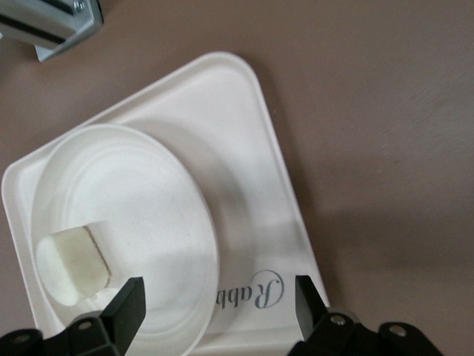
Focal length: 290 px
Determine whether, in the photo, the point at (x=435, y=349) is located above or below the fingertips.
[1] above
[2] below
[2]
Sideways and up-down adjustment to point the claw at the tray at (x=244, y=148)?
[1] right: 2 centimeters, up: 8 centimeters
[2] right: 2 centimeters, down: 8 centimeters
[1]
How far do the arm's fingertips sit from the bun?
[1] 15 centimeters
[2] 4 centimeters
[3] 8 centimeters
[1]
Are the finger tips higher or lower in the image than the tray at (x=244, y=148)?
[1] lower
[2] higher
[1]
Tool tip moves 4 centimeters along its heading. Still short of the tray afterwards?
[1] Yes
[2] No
[1]
